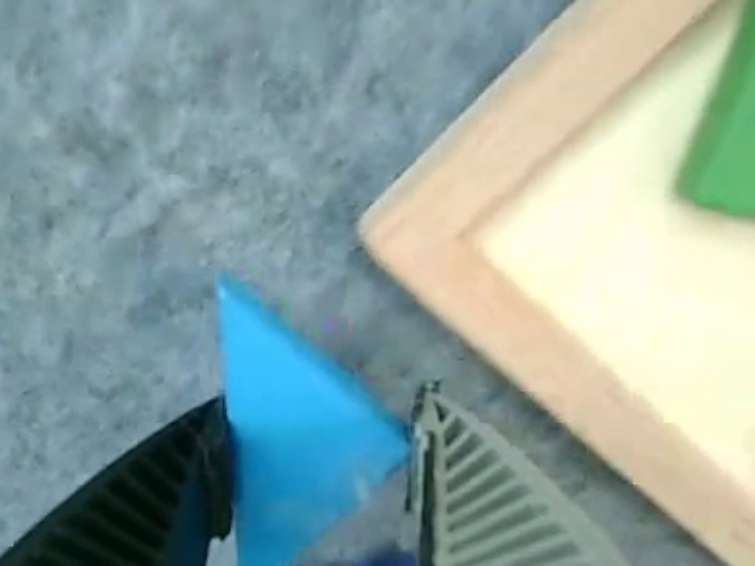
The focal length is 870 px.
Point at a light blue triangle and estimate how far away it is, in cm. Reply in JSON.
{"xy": [320, 444], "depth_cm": 12.5}
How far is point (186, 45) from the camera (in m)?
0.11
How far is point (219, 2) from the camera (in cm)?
11.1
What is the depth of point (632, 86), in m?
0.11
